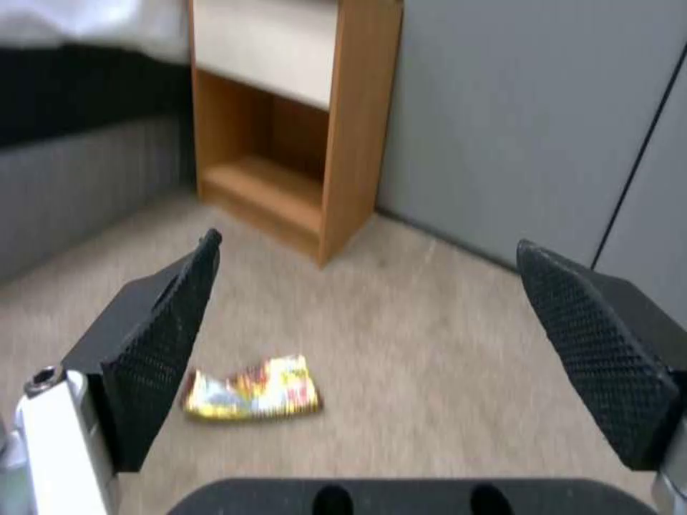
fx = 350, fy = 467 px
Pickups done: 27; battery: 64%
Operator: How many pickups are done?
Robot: 27 pickups
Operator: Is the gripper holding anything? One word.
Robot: No
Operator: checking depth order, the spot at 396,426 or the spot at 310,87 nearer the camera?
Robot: The spot at 396,426
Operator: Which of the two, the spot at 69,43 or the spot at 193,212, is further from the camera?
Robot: The spot at 193,212
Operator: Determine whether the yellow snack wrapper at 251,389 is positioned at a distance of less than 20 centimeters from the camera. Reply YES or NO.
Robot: NO
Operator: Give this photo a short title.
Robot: Open gripper near a shiny wrapper
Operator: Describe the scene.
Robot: A gripper with two dark, textured fingers is open above a beige floor, where a shiny, colorful wrapper lies. Behind it stands a small wooden cabinet with a white front panel and an open shelf. Plain gray panels are on the right, and something white and black is at the upper left.
